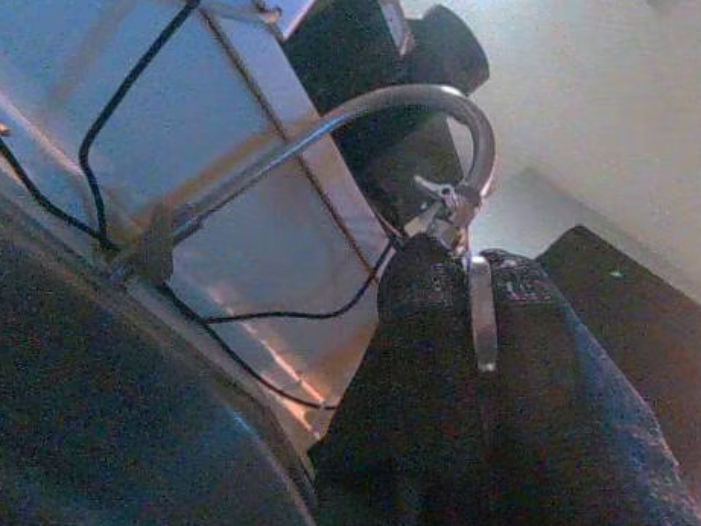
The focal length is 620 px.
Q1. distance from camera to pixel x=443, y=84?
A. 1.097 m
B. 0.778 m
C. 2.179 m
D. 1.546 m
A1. B

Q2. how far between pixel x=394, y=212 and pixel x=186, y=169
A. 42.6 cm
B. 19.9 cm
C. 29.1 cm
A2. C

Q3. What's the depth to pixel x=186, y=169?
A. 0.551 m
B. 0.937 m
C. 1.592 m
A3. A

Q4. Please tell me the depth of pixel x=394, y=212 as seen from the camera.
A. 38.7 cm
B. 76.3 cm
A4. B

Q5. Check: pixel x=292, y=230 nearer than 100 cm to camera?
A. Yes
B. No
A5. A

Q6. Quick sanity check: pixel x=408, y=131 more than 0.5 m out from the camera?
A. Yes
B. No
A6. A

